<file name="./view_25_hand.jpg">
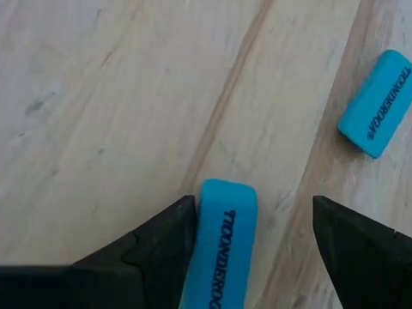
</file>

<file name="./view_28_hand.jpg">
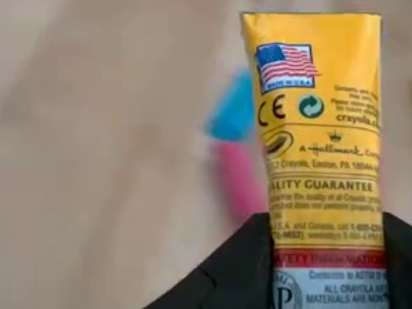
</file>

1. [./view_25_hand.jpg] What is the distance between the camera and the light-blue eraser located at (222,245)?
3.9 inches
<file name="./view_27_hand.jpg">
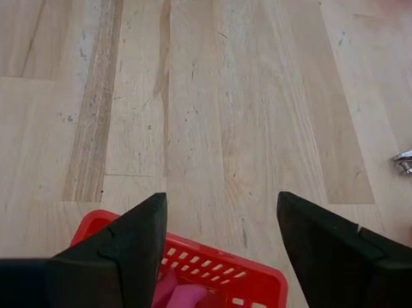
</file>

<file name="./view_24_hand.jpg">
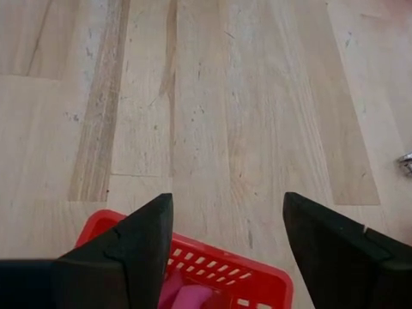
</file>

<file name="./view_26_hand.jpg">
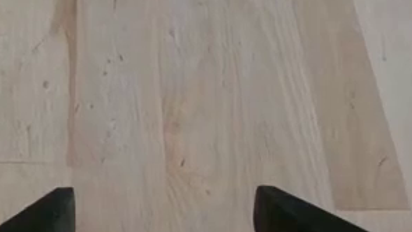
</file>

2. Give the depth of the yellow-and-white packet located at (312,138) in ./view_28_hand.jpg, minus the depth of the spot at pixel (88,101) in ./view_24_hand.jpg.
-5.2 inches
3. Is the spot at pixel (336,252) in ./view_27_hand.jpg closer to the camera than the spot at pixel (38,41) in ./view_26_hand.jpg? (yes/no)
Yes
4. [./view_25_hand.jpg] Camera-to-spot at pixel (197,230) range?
3.9 inches
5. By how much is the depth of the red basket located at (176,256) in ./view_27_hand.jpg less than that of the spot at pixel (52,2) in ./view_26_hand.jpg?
3.2 inches
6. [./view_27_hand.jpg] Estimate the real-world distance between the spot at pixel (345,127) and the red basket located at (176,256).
8.4 inches
